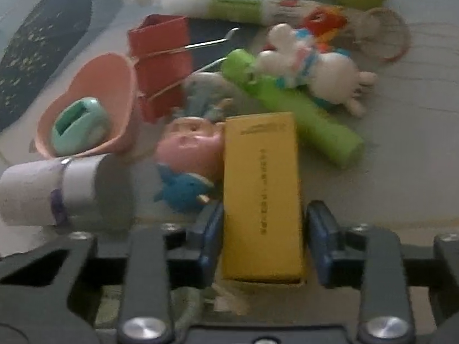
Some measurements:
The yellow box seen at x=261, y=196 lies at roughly 13 centimetres from the camera.
